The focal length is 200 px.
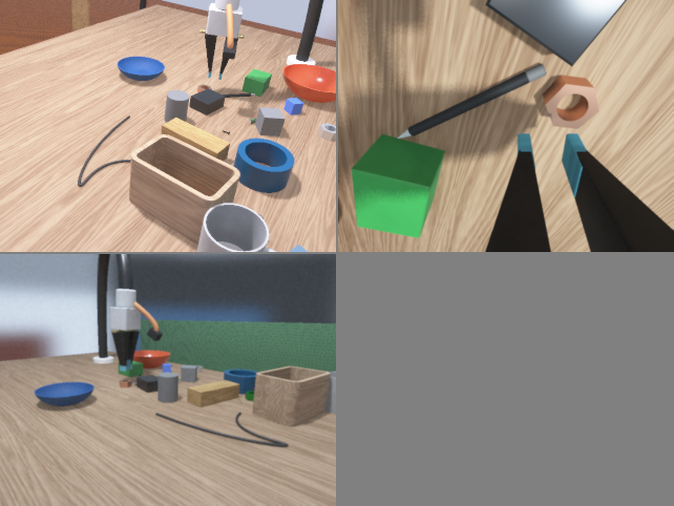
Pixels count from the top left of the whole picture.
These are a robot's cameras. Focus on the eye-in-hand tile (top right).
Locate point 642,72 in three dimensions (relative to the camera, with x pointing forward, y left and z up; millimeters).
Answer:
(141, -94, 37)

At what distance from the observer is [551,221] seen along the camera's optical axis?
0.24 meters

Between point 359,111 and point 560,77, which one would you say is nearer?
point 560,77

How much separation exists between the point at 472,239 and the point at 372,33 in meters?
0.25

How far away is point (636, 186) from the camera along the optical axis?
0.20m

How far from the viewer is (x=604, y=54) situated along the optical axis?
0.14 metres

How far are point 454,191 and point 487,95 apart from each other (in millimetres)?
121

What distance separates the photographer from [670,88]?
0.15m

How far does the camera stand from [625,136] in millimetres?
171

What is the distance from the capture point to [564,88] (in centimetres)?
13.1

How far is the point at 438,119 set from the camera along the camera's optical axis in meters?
0.15

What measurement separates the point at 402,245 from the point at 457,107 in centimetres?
24.2

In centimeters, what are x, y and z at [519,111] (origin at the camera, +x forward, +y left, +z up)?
(16.0, -1.0, 1.1)

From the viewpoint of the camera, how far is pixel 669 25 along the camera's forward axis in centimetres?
12.5

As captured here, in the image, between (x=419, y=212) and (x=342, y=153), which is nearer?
(x=419, y=212)

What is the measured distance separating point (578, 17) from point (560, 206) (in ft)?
0.63

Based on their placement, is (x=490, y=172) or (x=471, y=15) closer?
(x=471, y=15)
